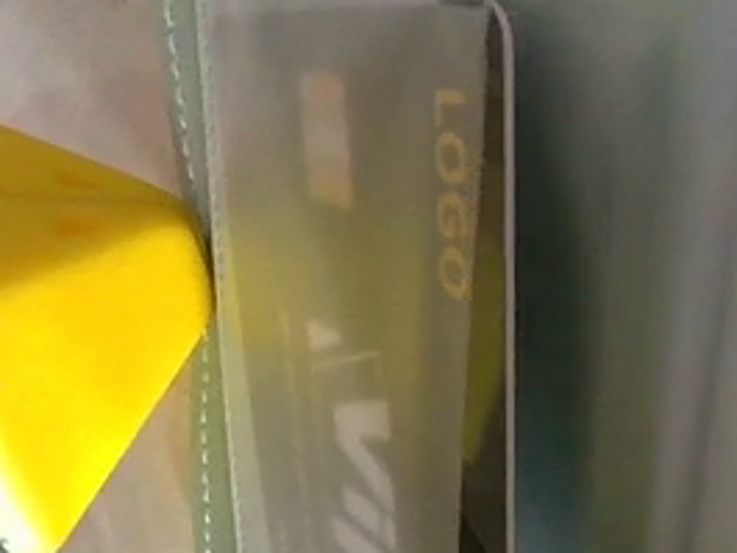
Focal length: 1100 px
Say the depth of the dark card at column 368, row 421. Close to 10.7 cm.
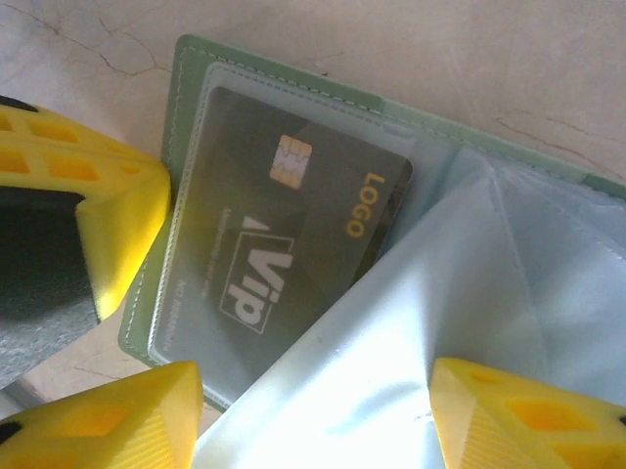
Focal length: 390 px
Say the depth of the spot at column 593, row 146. Close to 7.6 cm.
